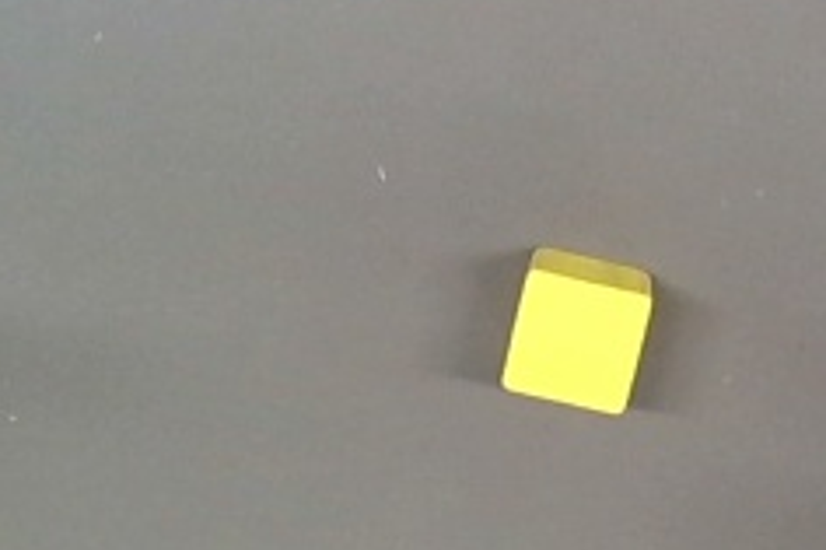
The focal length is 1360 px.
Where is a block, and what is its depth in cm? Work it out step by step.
Pixel: (579, 334)
Opposite edges: (511, 315), (644, 346)
Span in pixels = √((644 - 511)² + (346 - 315)²) = 137 px
Actual span ≈ 5.3 cm
Distance = focal length · actual span / span in pixels = 1360 · 5.3 / 137 = 52.6 cm
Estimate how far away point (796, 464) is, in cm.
58.3
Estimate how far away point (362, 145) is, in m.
0.565
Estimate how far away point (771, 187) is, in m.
0.565
